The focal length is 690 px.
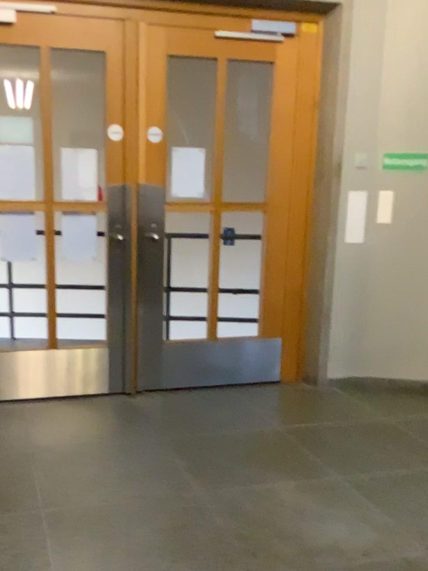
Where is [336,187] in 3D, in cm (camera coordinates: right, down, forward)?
(77, -61, 449)

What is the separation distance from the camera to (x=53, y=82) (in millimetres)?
4024

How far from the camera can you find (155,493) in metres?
3.02

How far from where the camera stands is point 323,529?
9.06 ft

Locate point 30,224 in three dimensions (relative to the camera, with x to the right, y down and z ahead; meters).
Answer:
(-1.10, -0.37, 4.12)

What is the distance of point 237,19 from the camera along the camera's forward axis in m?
4.27

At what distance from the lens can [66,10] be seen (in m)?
3.96

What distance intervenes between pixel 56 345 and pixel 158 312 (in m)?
0.68

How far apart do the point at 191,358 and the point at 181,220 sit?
2.97ft

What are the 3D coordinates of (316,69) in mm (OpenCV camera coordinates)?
(628, -1327, 4423)

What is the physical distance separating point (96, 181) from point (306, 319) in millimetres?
1650

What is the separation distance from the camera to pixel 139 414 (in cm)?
407

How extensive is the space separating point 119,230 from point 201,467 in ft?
5.31

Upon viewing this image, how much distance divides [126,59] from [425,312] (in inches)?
98.0

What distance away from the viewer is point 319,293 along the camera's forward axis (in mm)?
4580

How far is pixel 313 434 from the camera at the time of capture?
3.83 m

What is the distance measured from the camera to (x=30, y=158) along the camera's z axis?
406 cm

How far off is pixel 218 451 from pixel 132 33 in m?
2.44
